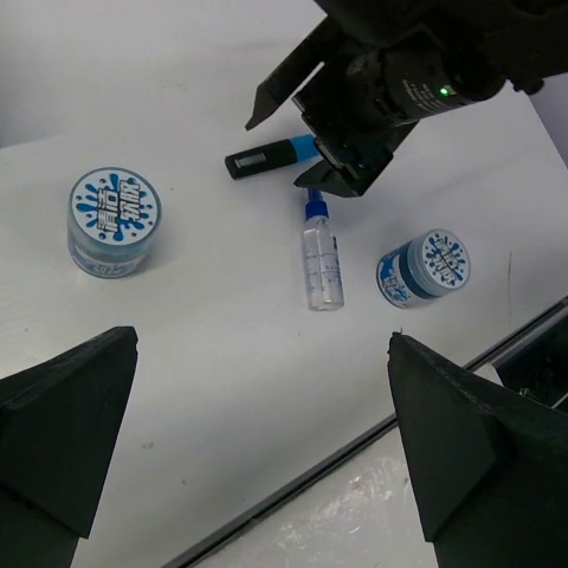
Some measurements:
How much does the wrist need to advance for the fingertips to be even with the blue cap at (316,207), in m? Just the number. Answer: 0.269
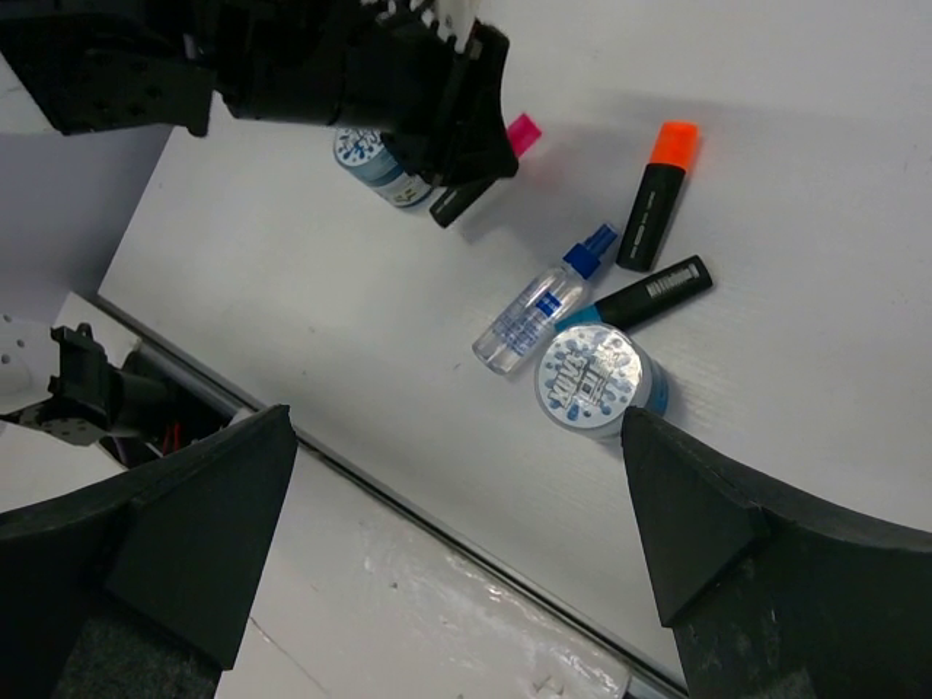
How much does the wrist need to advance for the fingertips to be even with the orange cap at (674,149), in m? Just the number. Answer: 0.266
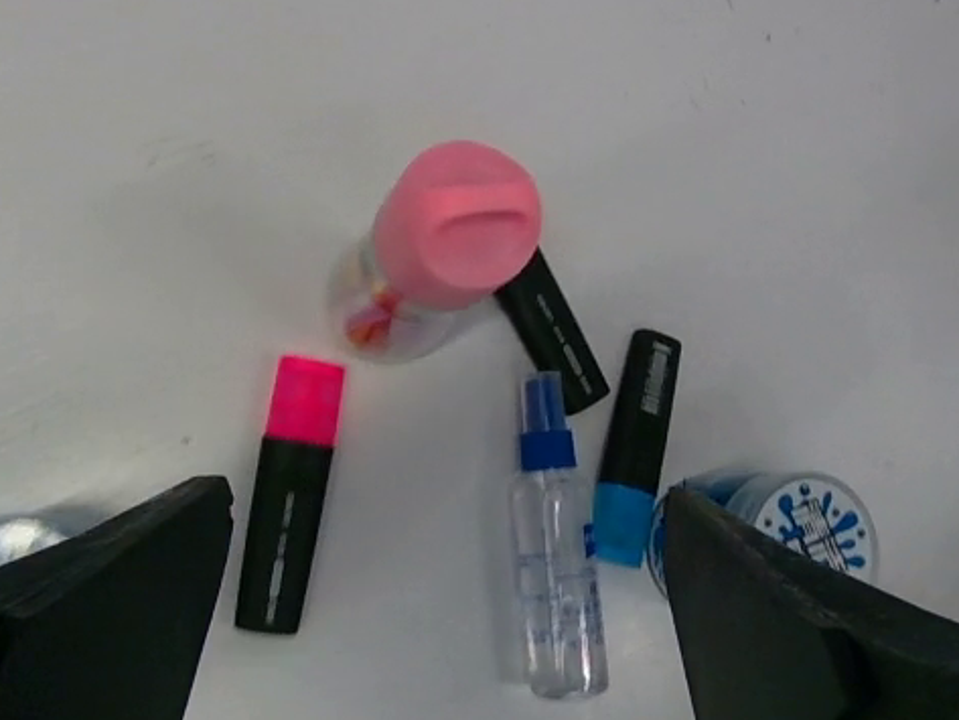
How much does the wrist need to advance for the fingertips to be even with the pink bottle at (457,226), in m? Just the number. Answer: 0.086
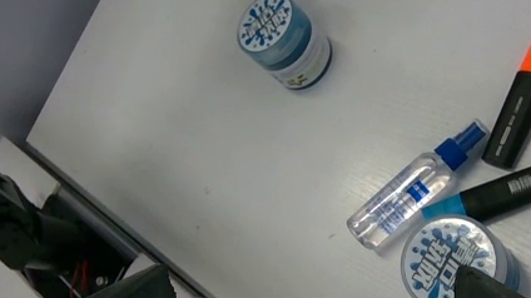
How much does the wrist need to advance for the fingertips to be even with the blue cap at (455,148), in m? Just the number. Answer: 0.195
